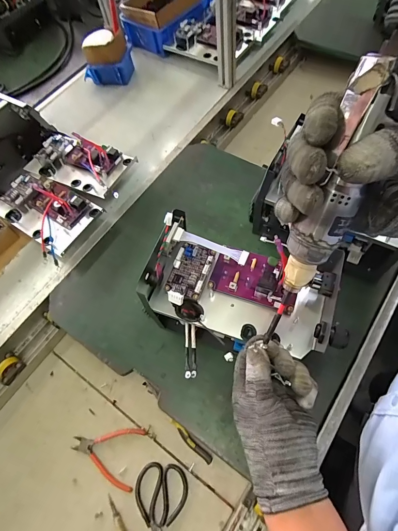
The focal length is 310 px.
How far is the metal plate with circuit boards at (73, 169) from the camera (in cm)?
79.1
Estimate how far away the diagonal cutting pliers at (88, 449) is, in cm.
60.9
